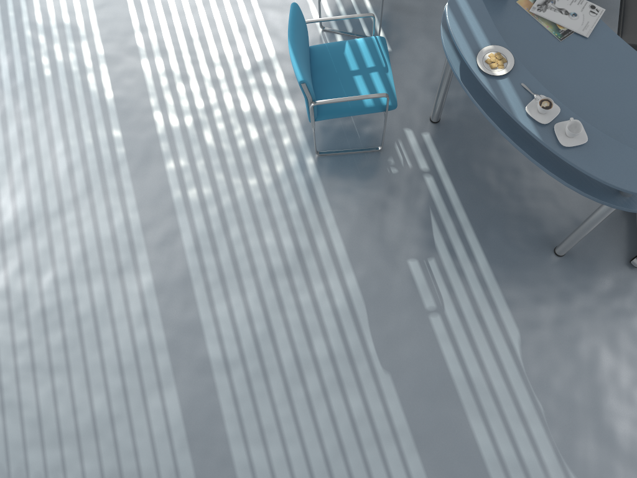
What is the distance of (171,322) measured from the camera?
2.96 m

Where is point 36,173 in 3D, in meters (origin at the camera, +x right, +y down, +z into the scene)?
(-1.70, -0.39, 3.32)

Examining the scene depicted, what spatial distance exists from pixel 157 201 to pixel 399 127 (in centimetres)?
151

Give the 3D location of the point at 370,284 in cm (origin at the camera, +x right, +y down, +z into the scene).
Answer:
(28, 25, 299)

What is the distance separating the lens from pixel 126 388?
2.85m

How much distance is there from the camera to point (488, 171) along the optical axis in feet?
10.5

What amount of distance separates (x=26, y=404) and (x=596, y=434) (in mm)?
2861

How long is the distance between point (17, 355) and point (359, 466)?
188 cm

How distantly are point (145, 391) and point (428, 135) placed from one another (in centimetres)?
214

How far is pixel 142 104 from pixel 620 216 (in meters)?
2.90

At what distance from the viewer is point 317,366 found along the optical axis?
2.85 metres

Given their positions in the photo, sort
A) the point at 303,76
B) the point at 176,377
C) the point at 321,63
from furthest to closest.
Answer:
the point at 321,63
the point at 176,377
the point at 303,76

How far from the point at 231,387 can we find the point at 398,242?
1186mm

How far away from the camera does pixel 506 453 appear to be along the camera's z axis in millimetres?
2663

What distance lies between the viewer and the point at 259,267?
10.0 ft

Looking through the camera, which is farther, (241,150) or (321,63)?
(241,150)

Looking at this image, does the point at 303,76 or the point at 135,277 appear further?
the point at 135,277

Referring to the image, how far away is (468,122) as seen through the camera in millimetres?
3321

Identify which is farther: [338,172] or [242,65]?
[242,65]

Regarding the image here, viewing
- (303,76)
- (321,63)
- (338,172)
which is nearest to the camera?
(303,76)

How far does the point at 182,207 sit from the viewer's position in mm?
3202

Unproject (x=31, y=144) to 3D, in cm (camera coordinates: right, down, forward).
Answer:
(-177, -58, 340)

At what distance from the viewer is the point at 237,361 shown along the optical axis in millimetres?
2875
